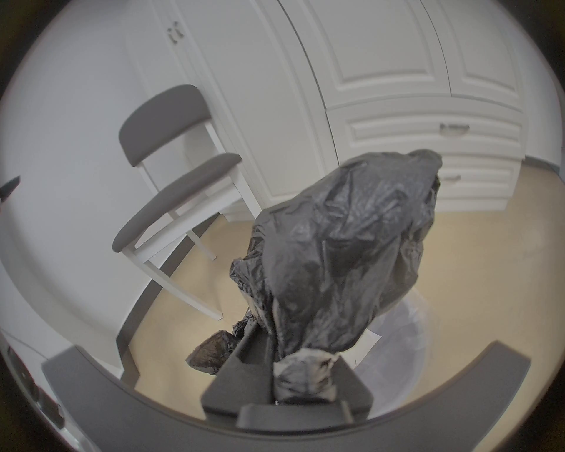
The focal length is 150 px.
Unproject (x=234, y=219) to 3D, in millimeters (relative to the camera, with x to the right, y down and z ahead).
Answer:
(-321, -50, 1008)

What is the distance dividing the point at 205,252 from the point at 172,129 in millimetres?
597

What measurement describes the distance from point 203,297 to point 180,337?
8.37 inches

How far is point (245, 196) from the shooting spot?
0.34 metres

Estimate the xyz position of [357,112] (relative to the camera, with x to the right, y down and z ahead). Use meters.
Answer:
(0.222, -0.335, 0.356)

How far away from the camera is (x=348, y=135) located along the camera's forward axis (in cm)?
41.8

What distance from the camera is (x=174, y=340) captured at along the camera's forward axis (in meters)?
0.48

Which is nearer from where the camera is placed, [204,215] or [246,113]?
[204,215]

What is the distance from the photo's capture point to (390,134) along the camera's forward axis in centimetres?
36.0

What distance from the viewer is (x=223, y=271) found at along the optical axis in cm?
69.9

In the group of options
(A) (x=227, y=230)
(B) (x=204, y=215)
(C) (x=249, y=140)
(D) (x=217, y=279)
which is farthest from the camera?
(A) (x=227, y=230)

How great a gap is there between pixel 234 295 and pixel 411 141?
82.7 centimetres

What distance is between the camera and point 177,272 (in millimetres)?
850

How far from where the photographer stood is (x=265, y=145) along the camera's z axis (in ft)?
1.82

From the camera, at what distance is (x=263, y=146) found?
1.829 feet

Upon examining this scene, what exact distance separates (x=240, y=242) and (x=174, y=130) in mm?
619

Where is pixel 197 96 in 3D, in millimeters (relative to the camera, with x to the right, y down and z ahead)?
(-328, -499, 429)

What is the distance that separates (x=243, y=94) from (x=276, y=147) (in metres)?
0.23

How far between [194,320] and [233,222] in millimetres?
654

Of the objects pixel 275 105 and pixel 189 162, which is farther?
pixel 189 162

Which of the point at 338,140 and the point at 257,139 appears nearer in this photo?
the point at 338,140

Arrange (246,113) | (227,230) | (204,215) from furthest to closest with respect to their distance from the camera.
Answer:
(227,230) > (246,113) > (204,215)

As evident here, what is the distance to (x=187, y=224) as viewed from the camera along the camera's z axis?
311mm
